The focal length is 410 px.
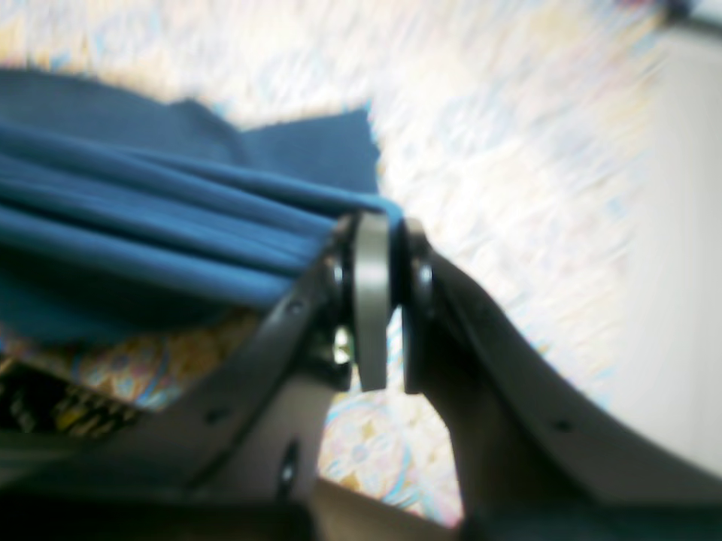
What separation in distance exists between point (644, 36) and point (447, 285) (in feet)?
2.122

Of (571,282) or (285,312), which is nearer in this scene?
(285,312)

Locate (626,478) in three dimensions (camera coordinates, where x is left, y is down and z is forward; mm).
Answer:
(-31, 24, 45)

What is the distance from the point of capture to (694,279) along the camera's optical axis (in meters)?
0.404

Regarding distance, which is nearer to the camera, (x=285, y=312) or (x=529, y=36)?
(x=285, y=312)

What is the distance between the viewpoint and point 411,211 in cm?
45.1

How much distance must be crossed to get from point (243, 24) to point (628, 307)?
59.0 centimetres

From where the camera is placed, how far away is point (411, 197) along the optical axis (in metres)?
0.457

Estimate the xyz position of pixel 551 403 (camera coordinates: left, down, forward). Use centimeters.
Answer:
(-2.8, 1.9, 5.8)

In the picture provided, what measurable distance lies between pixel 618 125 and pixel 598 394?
0.321m

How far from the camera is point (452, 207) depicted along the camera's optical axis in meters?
0.450

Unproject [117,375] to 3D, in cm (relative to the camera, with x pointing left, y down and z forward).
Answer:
(22.5, 9.8, 39.6)

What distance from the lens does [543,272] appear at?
417 millimetres

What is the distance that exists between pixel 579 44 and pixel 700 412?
18.10 inches

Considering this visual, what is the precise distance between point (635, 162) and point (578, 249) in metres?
0.138

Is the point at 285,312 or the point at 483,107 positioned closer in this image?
the point at 285,312

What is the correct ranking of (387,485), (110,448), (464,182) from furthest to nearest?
(464,182)
(387,485)
(110,448)

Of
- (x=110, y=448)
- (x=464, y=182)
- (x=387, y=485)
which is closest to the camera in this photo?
(x=110, y=448)

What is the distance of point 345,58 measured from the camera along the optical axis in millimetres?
535

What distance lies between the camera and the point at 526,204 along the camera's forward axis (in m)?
0.445

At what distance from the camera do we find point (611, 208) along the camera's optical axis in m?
0.437

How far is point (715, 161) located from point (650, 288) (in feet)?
0.626

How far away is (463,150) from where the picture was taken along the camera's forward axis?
1.558 ft
